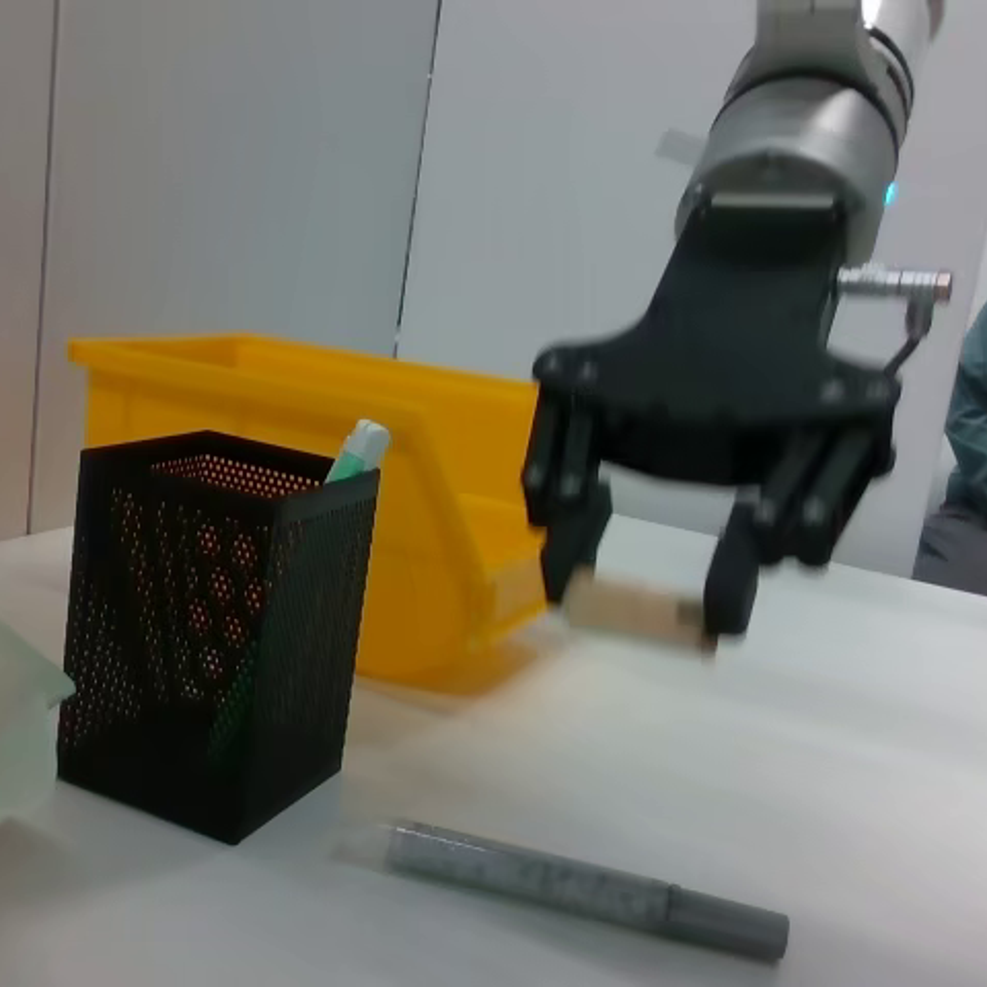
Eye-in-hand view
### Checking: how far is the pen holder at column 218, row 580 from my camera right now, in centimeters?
37.1 cm.

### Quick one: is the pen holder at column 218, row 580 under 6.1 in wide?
Yes.

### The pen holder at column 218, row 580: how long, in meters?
I make the pen holder at column 218, row 580 about 0.135 m.

